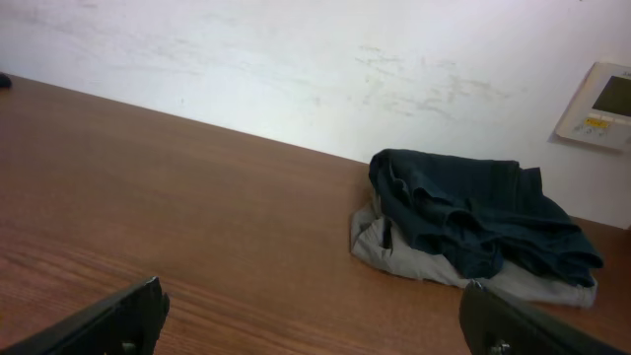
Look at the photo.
Relative to my fingertips, how far to the side is the dark blue garment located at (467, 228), in m? Answer in JSON. Use signs: + is left.
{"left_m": -0.172}
How far must the end effector move forward until its tips are level with the dark blue garment, in m? Answer in JSON.
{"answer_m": 0.229}
